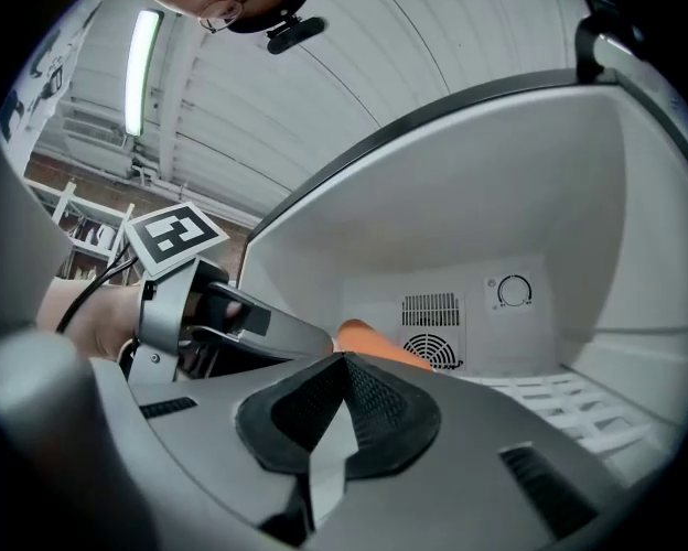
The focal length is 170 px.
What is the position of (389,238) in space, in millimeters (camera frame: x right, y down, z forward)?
(48, -38, 167)

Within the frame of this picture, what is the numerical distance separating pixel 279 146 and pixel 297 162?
302mm

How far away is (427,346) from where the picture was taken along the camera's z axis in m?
0.221

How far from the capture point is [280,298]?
0.249m

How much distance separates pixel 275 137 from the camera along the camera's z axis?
4.700 feet

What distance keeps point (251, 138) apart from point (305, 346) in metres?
2.291

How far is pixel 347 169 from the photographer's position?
0.330 feet

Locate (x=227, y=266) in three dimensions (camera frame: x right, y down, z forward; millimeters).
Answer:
(-1859, -142, 2341)

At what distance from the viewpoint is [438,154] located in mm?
74

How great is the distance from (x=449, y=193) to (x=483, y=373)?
0.224m

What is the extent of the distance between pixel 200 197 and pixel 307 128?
177.3 cm

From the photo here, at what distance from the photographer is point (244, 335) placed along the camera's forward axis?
0.098 meters

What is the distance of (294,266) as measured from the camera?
0.258 meters

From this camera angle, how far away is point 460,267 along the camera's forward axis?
216mm

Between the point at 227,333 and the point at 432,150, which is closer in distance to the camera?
the point at 432,150

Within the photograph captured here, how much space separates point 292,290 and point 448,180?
0.248 m

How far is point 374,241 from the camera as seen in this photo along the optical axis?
0.585 feet

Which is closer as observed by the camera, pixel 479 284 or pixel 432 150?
pixel 432 150

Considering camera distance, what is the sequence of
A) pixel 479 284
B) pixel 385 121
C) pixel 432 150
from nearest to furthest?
1. pixel 432 150
2. pixel 479 284
3. pixel 385 121

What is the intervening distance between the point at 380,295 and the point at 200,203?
2.884 m

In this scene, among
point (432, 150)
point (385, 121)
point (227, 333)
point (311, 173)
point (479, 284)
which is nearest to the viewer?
point (432, 150)

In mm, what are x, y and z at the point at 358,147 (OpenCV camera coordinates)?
(10, -89, 97)

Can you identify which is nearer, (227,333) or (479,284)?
(227,333)
